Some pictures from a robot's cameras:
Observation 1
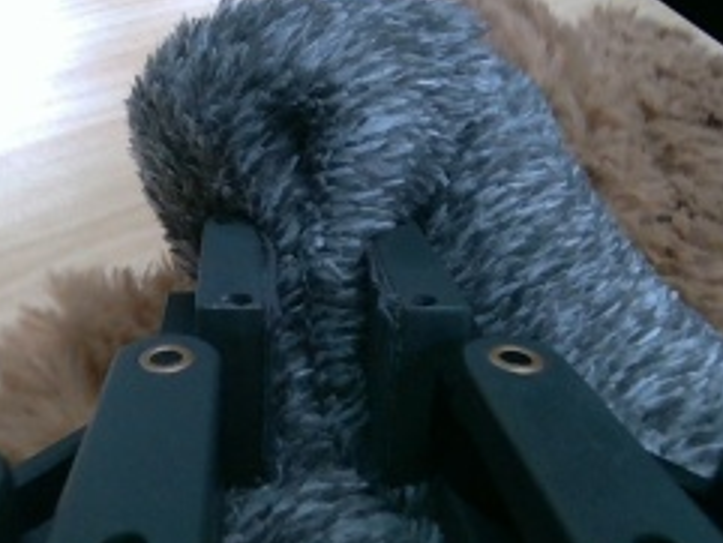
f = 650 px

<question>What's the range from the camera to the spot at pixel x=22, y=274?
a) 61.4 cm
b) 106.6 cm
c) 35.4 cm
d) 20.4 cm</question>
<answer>d)</answer>
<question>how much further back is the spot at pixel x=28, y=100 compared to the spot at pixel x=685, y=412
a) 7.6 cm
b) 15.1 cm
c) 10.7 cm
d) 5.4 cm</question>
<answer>b)</answer>
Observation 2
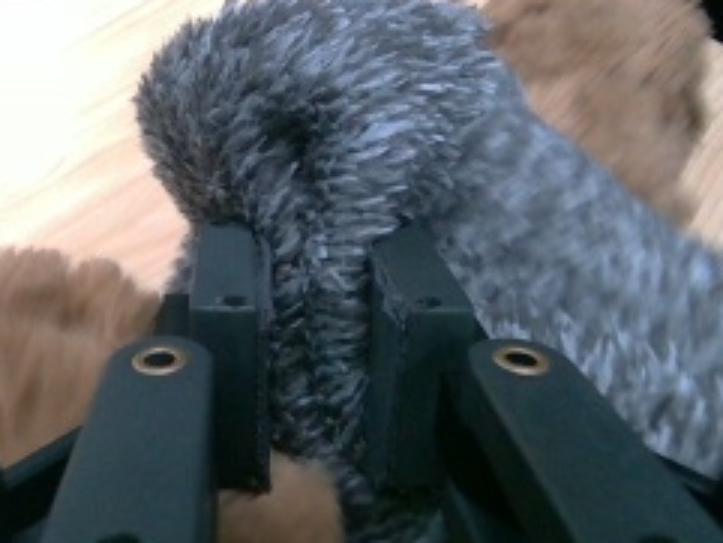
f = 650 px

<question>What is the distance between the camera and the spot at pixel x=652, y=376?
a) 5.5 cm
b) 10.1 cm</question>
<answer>b)</answer>
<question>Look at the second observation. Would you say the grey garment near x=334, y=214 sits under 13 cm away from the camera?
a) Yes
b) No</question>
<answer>a)</answer>
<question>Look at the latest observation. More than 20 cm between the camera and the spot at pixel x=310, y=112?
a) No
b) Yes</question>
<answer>a)</answer>
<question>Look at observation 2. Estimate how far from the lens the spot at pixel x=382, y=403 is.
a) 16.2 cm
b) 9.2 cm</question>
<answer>b)</answer>
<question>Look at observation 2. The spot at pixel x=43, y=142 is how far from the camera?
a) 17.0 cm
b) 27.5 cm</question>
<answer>b)</answer>
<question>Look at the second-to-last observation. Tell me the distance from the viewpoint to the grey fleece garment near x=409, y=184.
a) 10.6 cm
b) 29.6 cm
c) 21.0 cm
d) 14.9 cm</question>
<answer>a)</answer>
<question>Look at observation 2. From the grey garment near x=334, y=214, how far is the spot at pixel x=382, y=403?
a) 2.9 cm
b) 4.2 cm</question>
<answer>a)</answer>
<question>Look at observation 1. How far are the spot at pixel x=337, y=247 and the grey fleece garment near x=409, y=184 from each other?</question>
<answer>1.6 cm</answer>
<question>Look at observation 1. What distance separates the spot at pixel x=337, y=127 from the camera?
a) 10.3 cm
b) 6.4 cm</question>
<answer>a)</answer>
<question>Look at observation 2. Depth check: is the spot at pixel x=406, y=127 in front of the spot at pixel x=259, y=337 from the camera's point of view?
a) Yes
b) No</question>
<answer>b)</answer>
